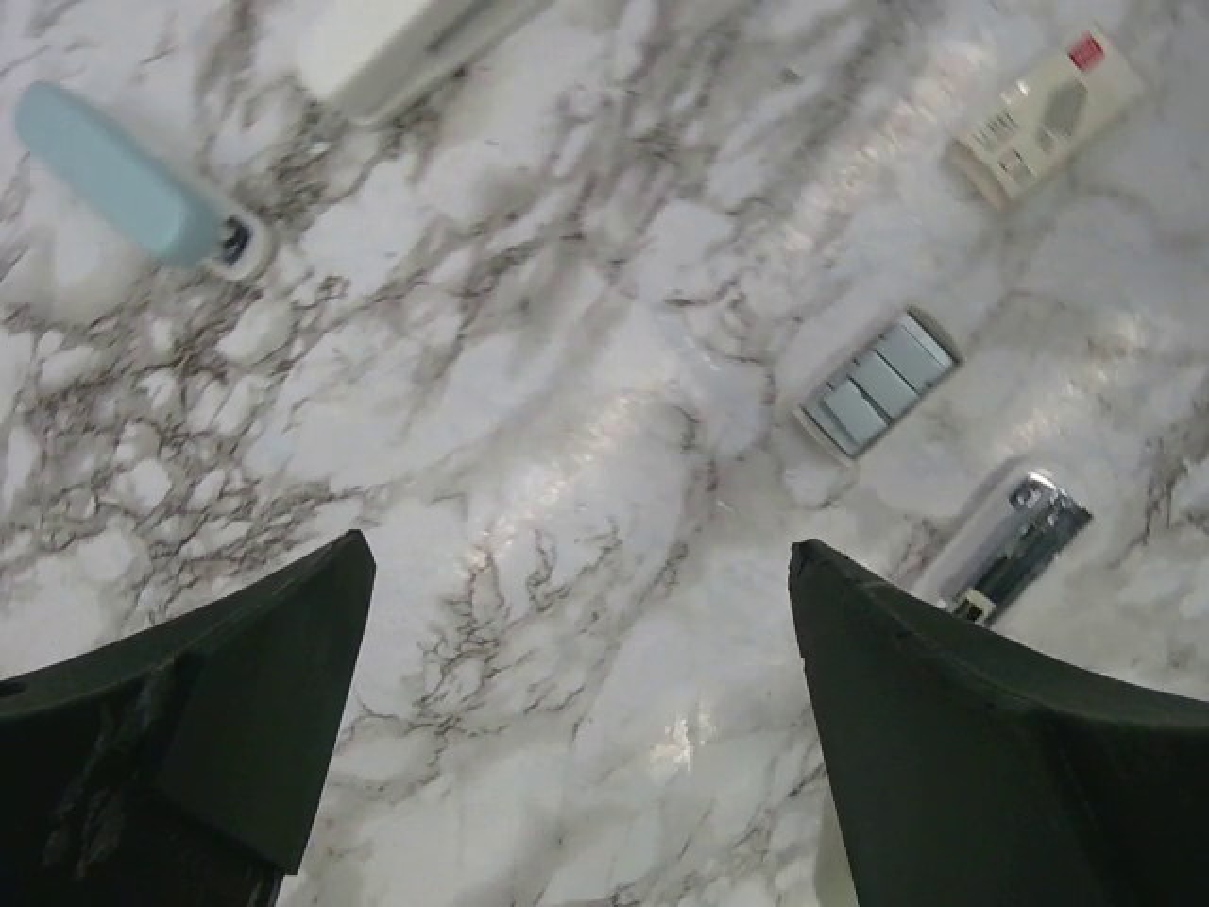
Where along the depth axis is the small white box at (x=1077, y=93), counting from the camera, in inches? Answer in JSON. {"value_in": 10}
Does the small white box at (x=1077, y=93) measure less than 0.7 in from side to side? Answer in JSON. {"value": false}
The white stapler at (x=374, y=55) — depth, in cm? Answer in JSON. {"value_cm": 26}
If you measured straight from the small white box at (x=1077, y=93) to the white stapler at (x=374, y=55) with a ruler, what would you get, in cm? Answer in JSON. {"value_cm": 24}
